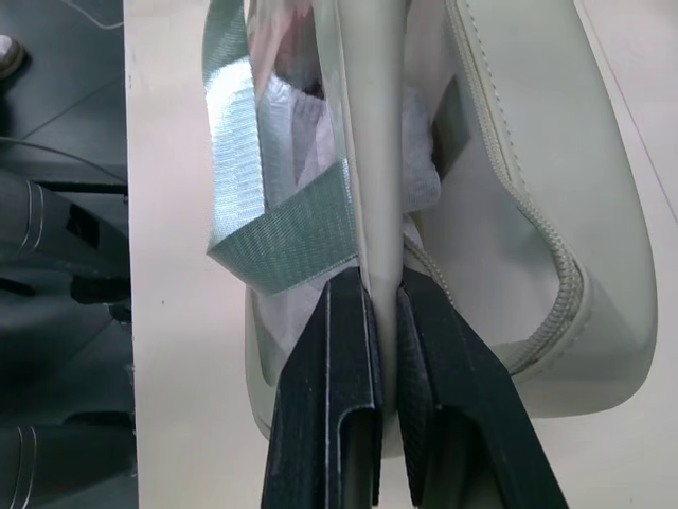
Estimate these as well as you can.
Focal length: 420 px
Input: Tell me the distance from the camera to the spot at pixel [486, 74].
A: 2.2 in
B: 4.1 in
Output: B
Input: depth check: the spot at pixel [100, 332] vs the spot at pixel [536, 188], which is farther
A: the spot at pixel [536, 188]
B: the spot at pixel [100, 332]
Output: B
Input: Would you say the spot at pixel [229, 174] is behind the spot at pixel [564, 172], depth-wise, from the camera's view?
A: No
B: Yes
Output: B
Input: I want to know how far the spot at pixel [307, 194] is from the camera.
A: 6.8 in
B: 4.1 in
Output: B
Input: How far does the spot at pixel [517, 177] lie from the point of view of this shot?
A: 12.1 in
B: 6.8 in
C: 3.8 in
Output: C
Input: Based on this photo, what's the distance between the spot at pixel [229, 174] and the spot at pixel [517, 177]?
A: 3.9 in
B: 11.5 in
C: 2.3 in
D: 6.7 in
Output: A
